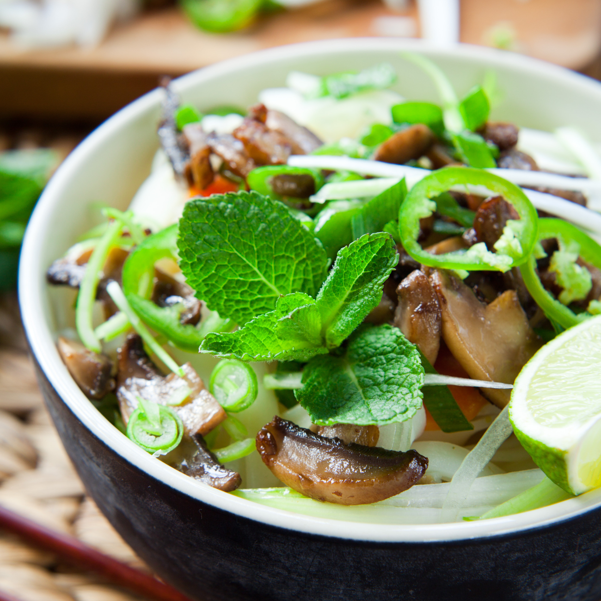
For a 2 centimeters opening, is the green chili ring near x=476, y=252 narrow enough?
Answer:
No
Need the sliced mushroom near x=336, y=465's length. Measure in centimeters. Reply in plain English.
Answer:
The span of the sliced mushroom near x=336, y=465 along its longest direction is 3.3 centimeters.
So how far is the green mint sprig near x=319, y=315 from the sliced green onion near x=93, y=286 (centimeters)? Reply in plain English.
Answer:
As the crow flies, the green mint sprig near x=319, y=315 to the sliced green onion near x=93, y=286 is 6.9 centimeters.
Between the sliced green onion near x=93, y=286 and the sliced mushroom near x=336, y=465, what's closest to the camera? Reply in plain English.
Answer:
In this photo, of the sliced green onion near x=93, y=286 and the sliced mushroom near x=336, y=465, the one closer to the camera is the sliced mushroom.
